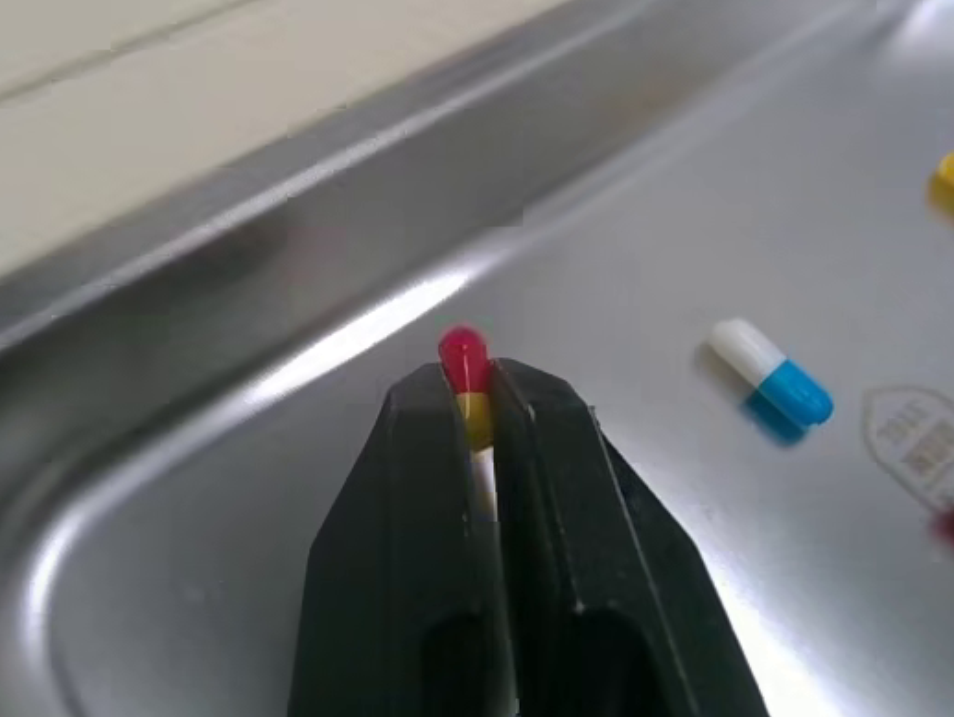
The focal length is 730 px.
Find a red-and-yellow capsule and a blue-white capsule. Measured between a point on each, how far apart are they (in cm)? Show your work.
Red-and-yellow capsule: at (461, 351), depth ~ 11.2 cm
Blue-white capsule: at (783, 384), depth ~ 12.7 cm
Gap across the image ~ 5.8 cm
Depth gap = 12.7 - 11.2 = 1.5 cm
Distance = sqrt(gap across the image**2 + depth gap**2) = sqrt(5.8**2 + 1.5**2) = 6.0 cm
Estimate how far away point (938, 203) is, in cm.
16.4
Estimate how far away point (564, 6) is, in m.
0.16
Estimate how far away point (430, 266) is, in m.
0.15
